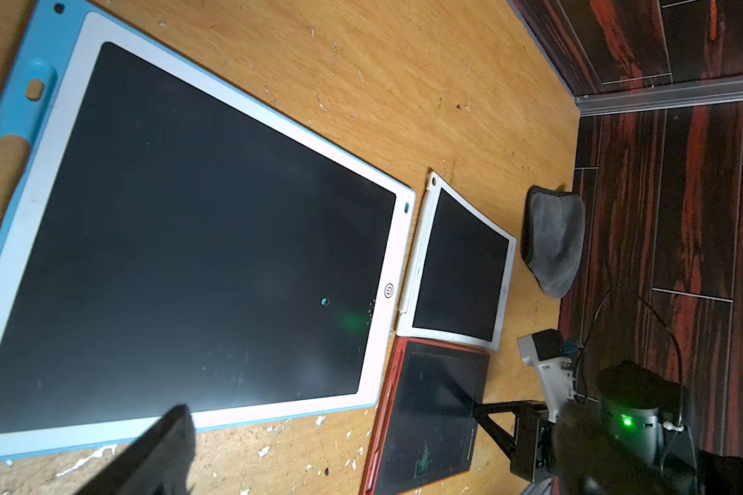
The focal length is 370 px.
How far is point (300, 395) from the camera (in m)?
0.276
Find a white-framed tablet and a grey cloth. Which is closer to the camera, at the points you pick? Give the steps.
White-framed tablet: at (461, 258), depth ~ 44.7 cm
Grey cloth: at (552, 221), depth ~ 63.9 cm
Compare the depths: 44.7 < 63.9
Answer: white-framed tablet
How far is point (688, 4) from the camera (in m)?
0.512
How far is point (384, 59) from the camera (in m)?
0.332
